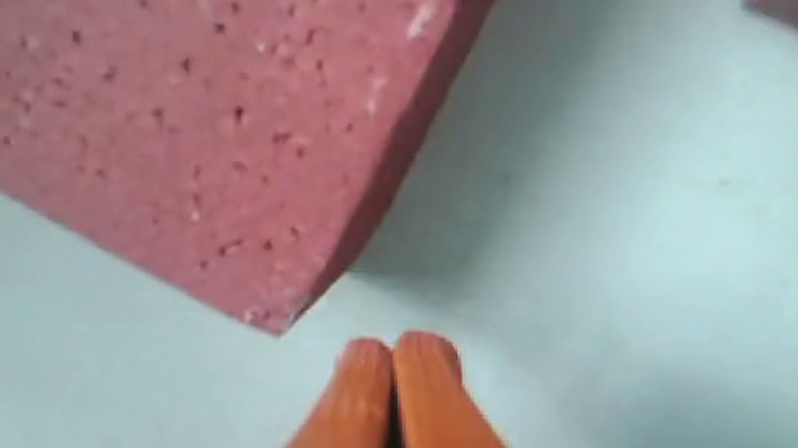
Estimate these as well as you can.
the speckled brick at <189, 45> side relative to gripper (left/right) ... Left
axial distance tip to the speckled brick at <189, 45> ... 0.021m
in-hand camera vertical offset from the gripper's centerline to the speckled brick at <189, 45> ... Up 0.050m
